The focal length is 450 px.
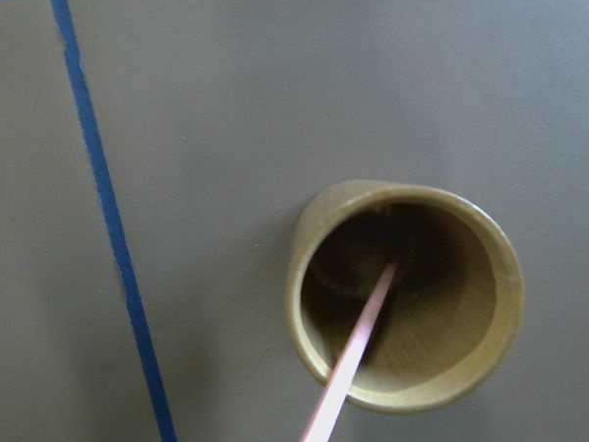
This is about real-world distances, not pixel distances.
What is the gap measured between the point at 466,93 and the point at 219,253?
18.4 cm

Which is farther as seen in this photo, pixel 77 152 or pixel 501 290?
pixel 77 152

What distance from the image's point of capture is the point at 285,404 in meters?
0.299

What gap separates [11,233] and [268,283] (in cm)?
16.6

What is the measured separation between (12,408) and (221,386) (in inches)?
5.46

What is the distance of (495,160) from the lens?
11.15 inches

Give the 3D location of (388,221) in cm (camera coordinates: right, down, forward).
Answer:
(5.8, 0.1, 28.0)

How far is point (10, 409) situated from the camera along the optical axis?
0.301 metres

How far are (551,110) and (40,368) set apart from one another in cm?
36.4

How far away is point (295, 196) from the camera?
0.938 ft

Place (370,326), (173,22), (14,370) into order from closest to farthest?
(370,326) < (173,22) < (14,370)

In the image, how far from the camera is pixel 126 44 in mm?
279

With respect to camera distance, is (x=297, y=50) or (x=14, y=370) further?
(x=14, y=370)

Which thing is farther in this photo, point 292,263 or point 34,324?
point 34,324

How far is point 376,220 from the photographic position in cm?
28.0

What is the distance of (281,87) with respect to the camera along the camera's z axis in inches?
11.04

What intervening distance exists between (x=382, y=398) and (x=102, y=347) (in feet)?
0.665

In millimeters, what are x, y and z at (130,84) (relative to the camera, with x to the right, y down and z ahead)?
(-101, -85, 281)

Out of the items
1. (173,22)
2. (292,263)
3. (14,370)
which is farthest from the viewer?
(14,370)

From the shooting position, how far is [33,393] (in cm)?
30.0

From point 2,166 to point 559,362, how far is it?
1.237 ft

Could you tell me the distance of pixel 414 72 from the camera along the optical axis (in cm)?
27.9

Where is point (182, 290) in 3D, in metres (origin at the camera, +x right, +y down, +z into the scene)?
(-0.072, 0.045, 0.293)
